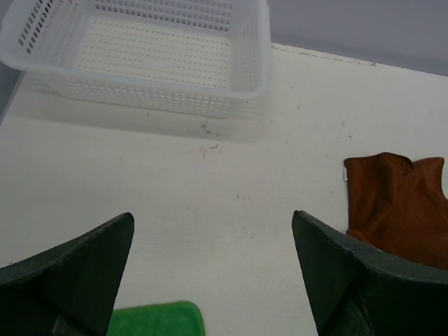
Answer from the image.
In the pointing direction, the distance still to close between the jaws and the rust-brown towel seen at 397,201 is 18.0cm.
The green towel seen at 178,318 lies roughly 24.5cm from the fingertips.
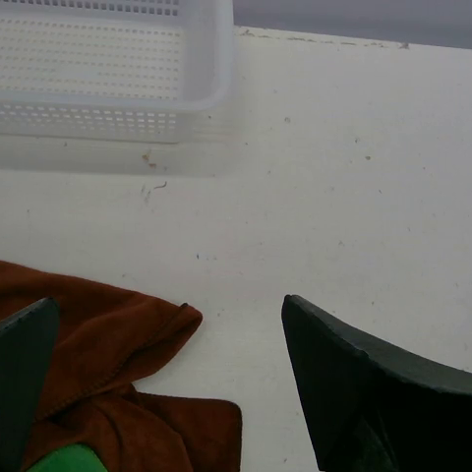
The green towel seen at 75,457 lies roughly 22.2cm from the fingertips.
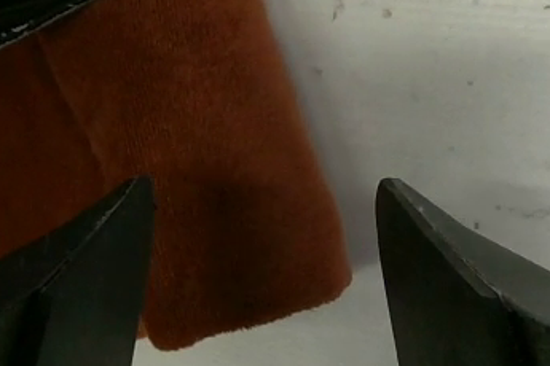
The brown towel seen at 163,83 lies roughly 4.8cm from the fingertips.
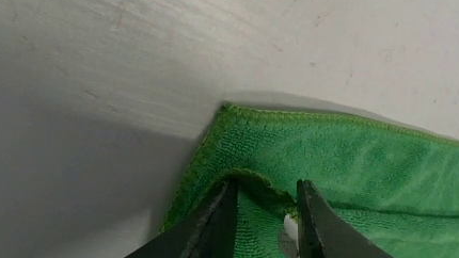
The green towel seen at 446,204 lies roughly 17.8cm from the fingertips.
